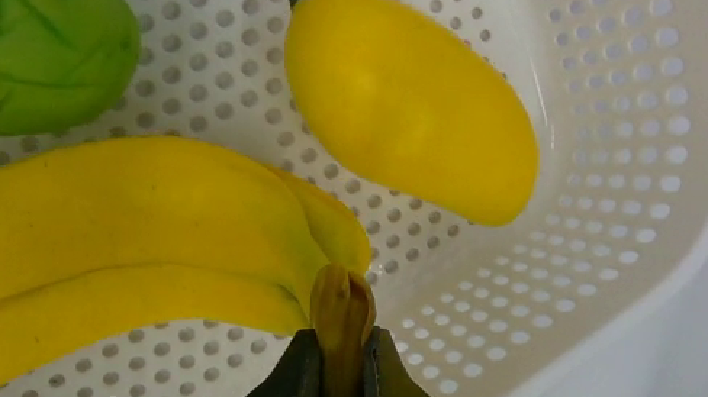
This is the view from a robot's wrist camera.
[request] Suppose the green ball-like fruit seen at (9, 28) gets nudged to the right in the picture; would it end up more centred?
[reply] yes
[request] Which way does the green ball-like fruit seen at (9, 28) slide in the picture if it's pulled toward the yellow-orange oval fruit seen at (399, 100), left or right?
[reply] right
